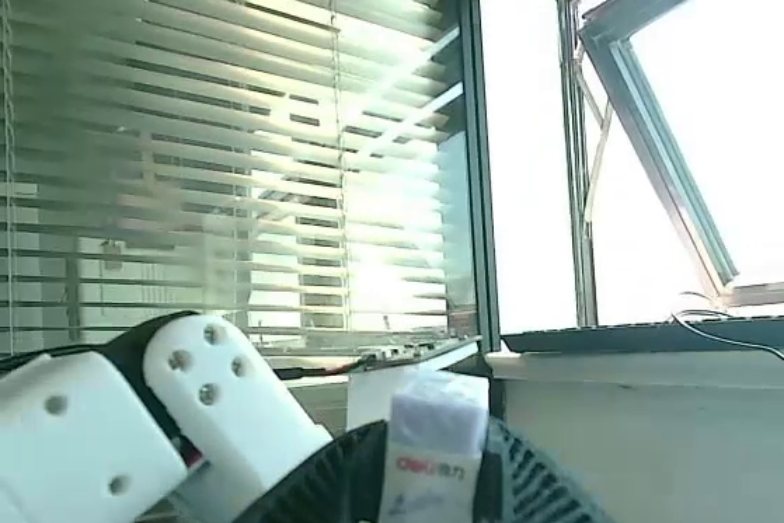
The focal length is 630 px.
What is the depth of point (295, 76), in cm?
69.8
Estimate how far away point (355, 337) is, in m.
0.728
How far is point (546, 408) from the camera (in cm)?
71.6
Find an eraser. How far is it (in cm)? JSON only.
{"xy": [428, 512], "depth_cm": 11.5}
